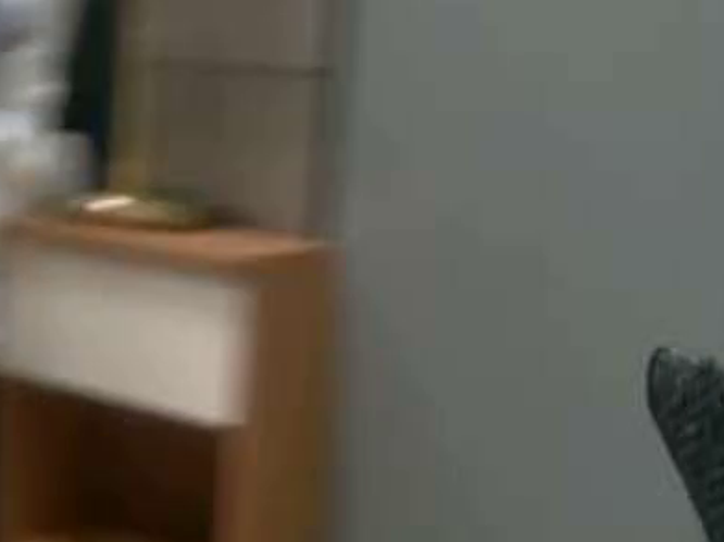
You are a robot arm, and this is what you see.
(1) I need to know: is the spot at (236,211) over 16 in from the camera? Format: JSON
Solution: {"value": true}
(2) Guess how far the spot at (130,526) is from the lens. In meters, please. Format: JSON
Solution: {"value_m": 0.880}
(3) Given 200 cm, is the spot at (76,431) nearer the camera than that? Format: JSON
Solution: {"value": true}
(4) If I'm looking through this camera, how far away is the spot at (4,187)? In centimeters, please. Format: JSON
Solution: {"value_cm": 67.7}
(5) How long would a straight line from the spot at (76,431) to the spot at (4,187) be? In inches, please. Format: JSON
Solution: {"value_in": 8.7}
